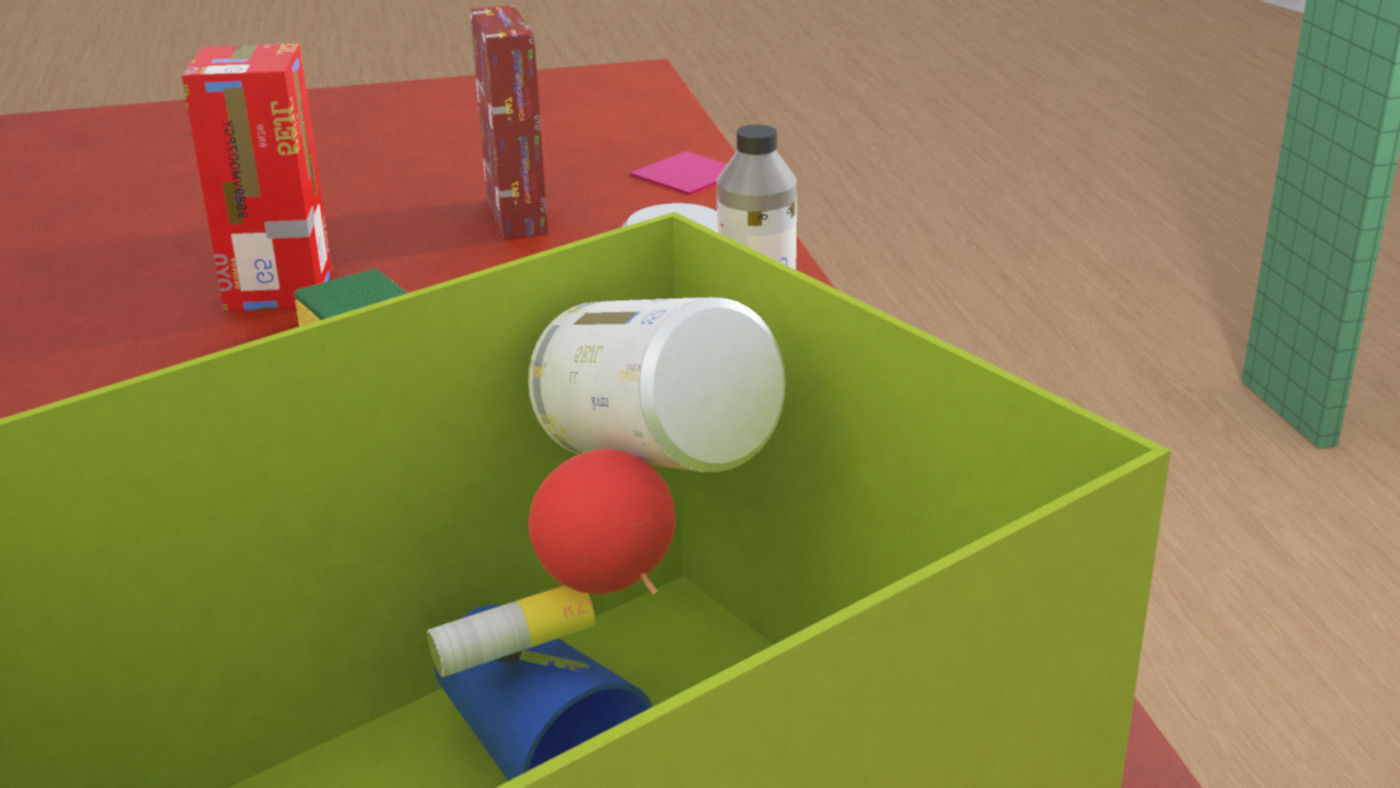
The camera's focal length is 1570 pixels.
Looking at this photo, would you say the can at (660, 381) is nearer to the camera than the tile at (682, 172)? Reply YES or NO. YES
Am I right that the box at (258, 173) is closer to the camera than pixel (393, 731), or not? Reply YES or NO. NO
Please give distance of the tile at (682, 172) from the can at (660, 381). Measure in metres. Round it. 0.81m
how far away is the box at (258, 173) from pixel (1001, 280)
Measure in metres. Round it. 2.00m
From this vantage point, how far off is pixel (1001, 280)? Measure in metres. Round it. 2.93m
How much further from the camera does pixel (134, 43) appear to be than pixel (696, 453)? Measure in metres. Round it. 3.76m
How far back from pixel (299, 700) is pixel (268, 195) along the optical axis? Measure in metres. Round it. 0.41m
